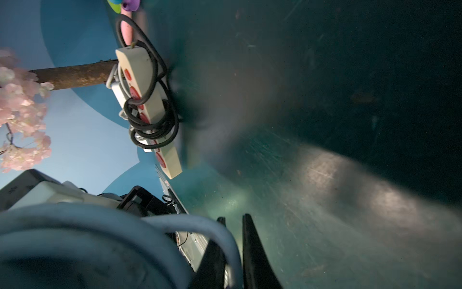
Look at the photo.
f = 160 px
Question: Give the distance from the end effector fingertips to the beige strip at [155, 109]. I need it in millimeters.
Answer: 237 millimeters

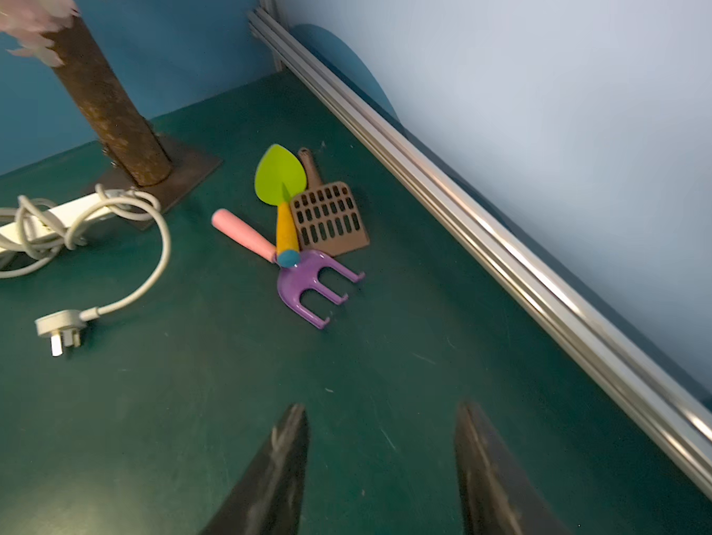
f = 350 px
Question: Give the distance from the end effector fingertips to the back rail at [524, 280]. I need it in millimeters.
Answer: 267 millimeters

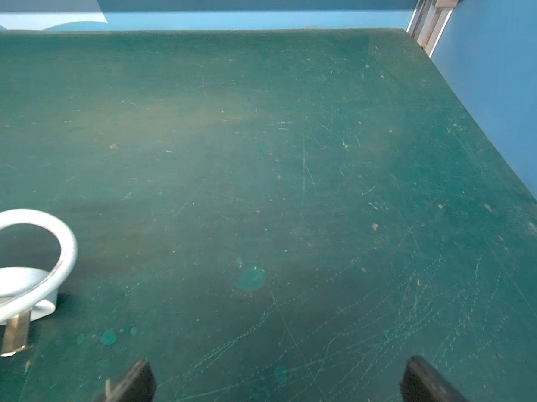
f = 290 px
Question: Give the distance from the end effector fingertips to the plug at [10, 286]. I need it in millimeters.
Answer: 147 millimeters

